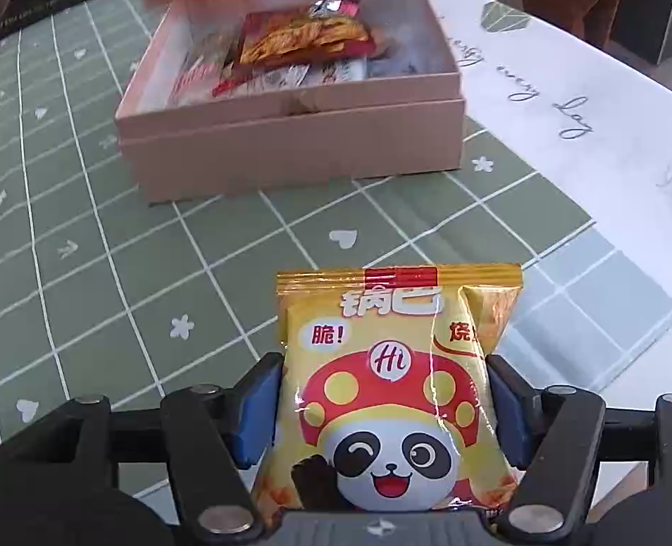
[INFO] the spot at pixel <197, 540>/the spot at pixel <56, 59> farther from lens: the spot at pixel <56, 59>
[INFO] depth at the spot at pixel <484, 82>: 371 millimetres
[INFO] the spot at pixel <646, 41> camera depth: 1710 millimetres
